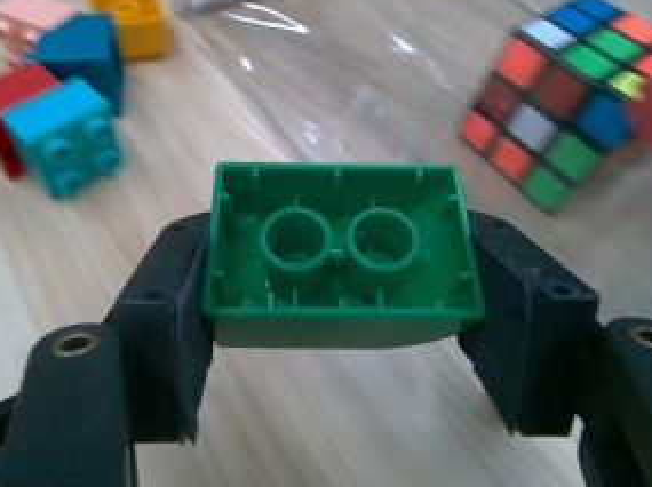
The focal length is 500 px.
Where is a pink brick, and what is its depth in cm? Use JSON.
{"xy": [28, 17], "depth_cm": 20.5}
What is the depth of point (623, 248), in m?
0.197
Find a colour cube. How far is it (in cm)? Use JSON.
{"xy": [566, 106], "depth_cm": 17.8}
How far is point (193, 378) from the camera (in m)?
0.074
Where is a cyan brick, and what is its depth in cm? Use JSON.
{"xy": [60, 131], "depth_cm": 17.0}
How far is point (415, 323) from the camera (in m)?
0.077
